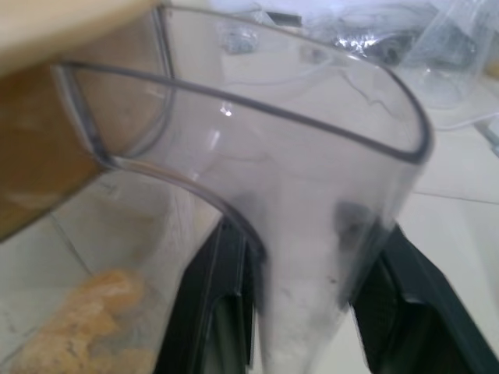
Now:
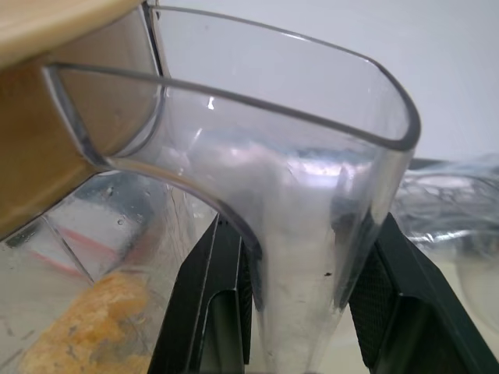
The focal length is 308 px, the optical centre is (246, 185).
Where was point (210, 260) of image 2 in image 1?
on the gripper
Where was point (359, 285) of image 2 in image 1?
on the gripper
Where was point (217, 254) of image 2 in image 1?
on the gripper
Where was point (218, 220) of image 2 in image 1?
on the gripper
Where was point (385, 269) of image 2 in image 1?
on the gripper
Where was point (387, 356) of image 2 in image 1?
on the gripper
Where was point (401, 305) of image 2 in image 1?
on the gripper
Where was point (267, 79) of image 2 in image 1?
out of view
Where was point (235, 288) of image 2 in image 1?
on the gripper
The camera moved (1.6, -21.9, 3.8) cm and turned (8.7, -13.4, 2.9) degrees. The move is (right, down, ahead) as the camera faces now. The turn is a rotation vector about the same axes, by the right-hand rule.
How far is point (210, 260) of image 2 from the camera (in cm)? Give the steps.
Same point in image 1: it moves with the camera, so can't triangulate
Estimated depth ~ 6.6 cm
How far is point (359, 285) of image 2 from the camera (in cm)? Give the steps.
Same point in image 1: it moves with the camera, so can't triangulate
Estimated depth ~ 7.1 cm
